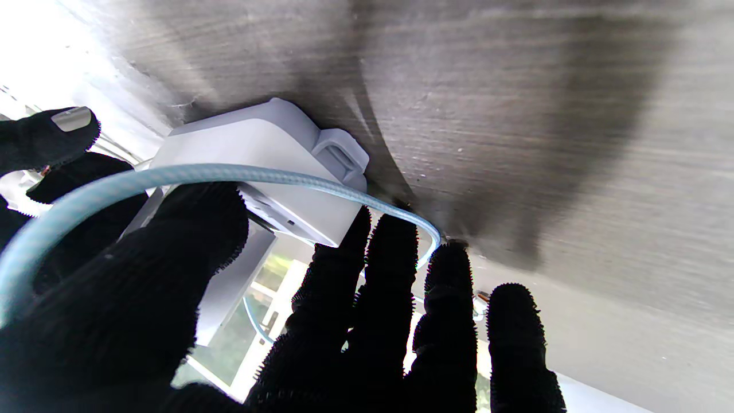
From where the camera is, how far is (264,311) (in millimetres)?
694

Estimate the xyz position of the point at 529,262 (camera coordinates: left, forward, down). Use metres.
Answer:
(-0.066, 0.121, 0.017)

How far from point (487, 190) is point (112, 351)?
8.9 cm

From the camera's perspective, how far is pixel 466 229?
120 millimetres

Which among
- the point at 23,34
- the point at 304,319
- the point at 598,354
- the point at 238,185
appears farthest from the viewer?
the point at 598,354

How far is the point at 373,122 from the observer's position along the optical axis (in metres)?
0.082

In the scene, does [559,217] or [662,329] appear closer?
[559,217]

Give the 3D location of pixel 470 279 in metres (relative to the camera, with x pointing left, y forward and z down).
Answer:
(-0.046, 0.130, 0.025)

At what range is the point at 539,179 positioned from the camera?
0.073 m

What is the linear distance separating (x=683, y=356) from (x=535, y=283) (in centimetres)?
7.2

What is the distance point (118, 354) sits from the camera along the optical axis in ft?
0.165

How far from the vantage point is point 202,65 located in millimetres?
96

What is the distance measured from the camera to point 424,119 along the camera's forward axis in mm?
72

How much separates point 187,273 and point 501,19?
0.070m

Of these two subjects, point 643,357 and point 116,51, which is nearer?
point 116,51

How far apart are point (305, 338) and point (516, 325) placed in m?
0.078

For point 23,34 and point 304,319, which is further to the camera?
point 23,34

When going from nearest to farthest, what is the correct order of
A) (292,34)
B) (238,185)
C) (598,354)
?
(292,34) → (238,185) → (598,354)

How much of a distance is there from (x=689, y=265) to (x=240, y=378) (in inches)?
29.16

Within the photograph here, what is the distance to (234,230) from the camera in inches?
3.15

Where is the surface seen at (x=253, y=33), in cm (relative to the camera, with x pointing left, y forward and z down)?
(2.4, 7.2, -4.3)

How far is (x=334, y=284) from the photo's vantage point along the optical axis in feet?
0.393
